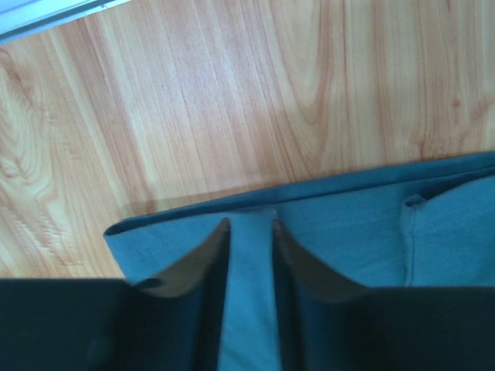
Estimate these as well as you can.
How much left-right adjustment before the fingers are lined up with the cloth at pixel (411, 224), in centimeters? That's 9.1 cm to the right.
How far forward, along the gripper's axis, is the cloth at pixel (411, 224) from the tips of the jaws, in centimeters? I'd say 1.4 cm.
